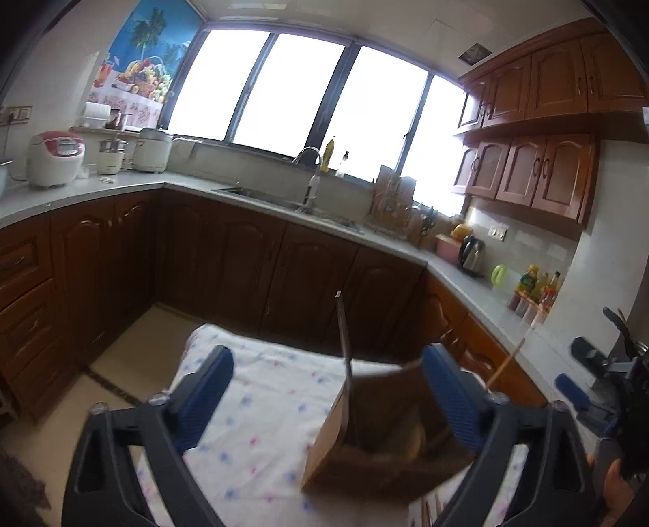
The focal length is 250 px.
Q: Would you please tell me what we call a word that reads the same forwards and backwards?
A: A palindrome
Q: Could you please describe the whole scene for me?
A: This is a kitchen with dark reddish-brown cabinets, a light countertop and a sink beneath a row of bright windows. Appliances and bottles stand along the counter, and a colourful picture hangs on the left wall. In the foreground, a gripper with blue pads is positioned around a brown container.
Q: At what distance from the camera does the spot at column 503, row 191 appear? Use mm. Answer in JSON.
A: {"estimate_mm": 969}
Q: Estimate depth: the cloth-covered table near column 259, row 405. Use mm. Answer in JSON.
A: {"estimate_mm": 268}
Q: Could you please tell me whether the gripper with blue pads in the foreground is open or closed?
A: It is open.
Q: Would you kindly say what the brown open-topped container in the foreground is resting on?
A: It is resting on a white cloth with small coloured spots.
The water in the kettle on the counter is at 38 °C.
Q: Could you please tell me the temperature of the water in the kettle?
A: 38 °C
